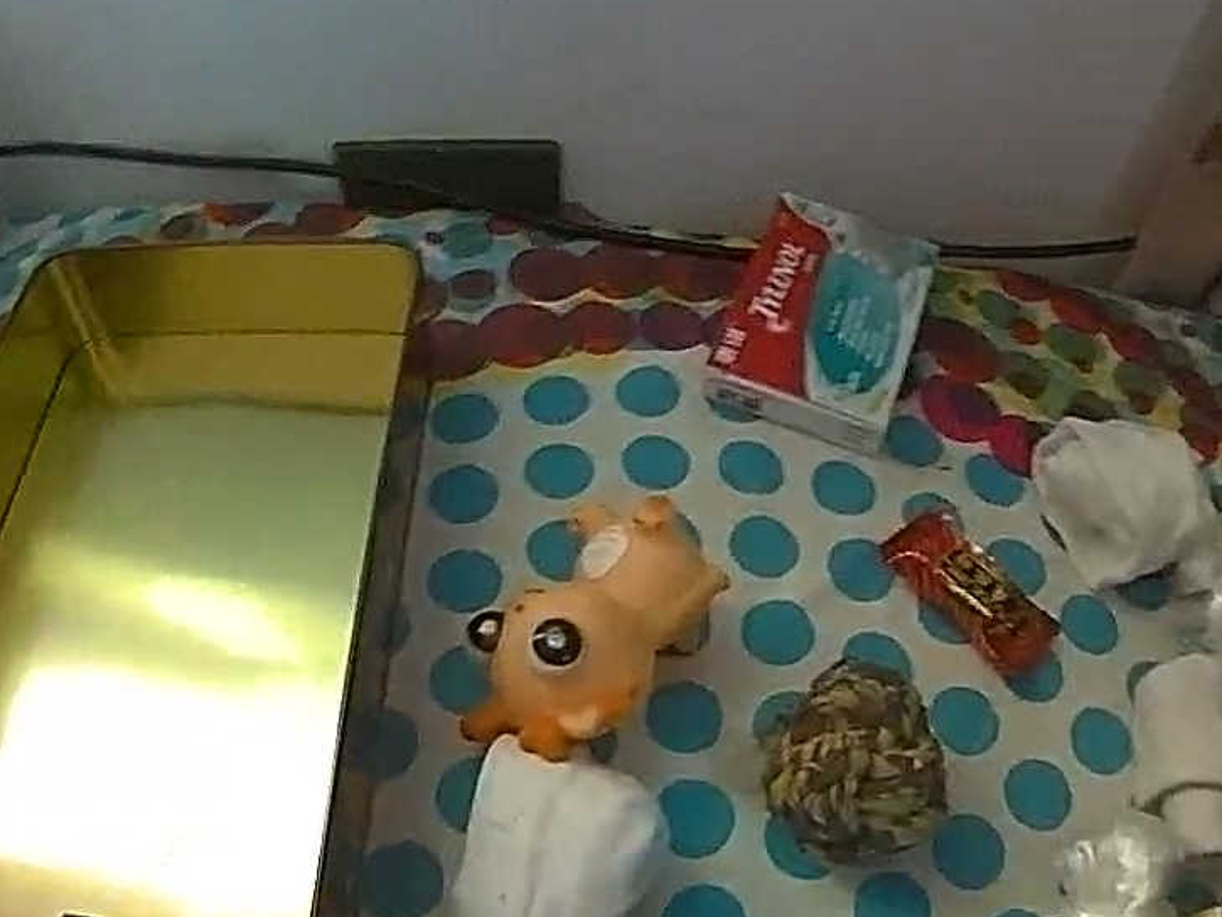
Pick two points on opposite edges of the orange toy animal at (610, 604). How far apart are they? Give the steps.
True size: about 8.5 cm
Edge pixels: (477, 742), (683, 529)
Size in pixels = sqrt((683 - 477)^2 + (742 - 529)^2) = 296 px
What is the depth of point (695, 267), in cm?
41.3
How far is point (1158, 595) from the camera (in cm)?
33.7
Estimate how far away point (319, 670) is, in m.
0.316
